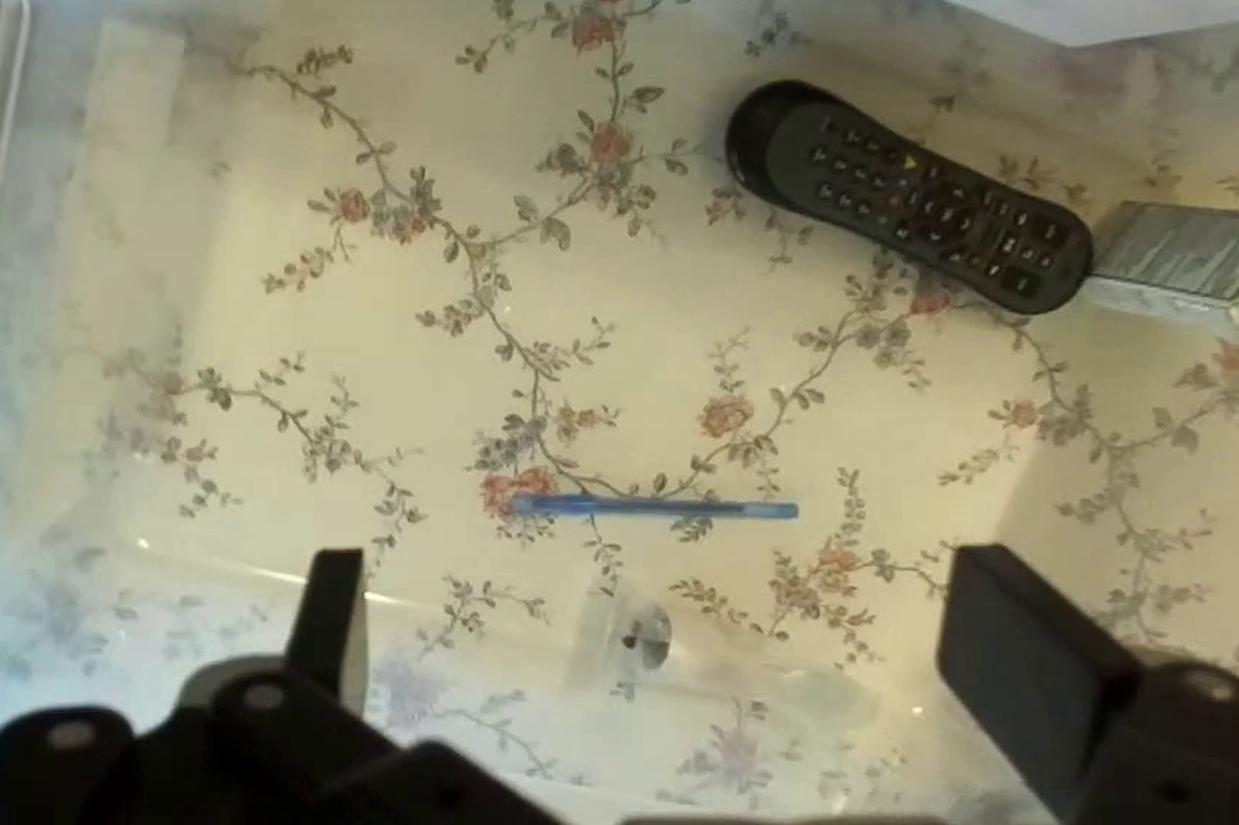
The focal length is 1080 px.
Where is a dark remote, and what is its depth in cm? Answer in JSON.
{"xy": [905, 197], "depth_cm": 48.3}
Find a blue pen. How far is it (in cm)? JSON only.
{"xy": [654, 505], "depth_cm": 55.2}
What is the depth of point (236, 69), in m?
0.47
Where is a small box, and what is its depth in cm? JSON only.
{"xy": [1192, 258], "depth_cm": 45.1}
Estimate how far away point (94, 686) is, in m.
0.55
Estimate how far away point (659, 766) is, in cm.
59.6
